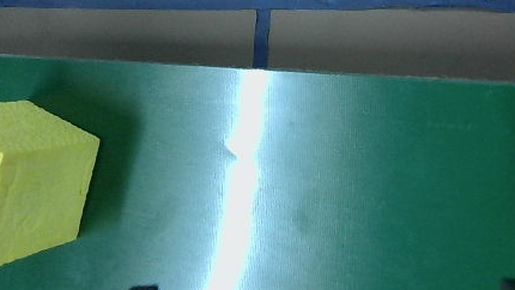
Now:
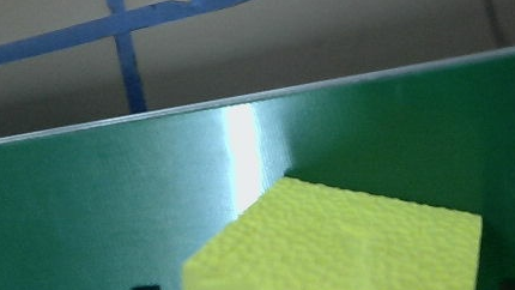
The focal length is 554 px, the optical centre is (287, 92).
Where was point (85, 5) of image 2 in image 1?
out of view
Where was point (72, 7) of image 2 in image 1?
out of view
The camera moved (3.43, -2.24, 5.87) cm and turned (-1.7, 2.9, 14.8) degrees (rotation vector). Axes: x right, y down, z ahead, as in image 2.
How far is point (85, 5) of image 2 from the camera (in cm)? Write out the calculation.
In image 1: out of view, so can't triangulate
Estimated depth ≈ 26.0 cm
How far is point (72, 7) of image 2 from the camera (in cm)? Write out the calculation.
In image 1: out of view, so can't triangulate
Estimated depth ≈ 26.2 cm
